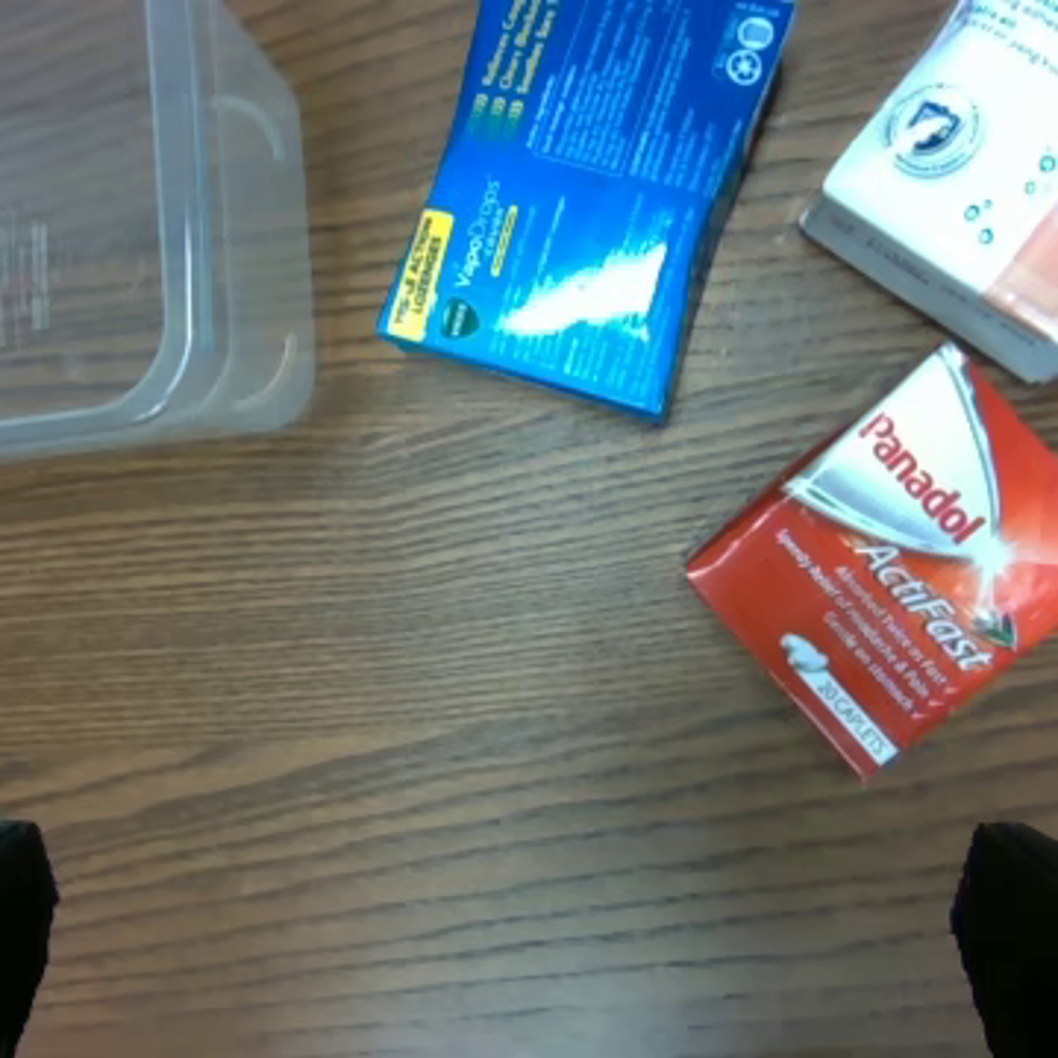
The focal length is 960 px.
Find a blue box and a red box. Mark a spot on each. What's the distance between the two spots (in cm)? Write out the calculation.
Blue box: at (553, 265), depth ~ 24.9 cm
Red box: at (927, 545), depth ~ 23.4 cm
Offset in the image plane ~ 11.6 cm
Depth offset = 24.9 - 23.4 = 1.5 cm
Distance = sqrt(offset in the image plane**2 + depth offset**2) = sqrt(11.6**2 + 1.5**2) = 11.7 cm
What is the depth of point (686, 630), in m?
0.275
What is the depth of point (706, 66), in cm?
24.3
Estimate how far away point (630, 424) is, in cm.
27.8
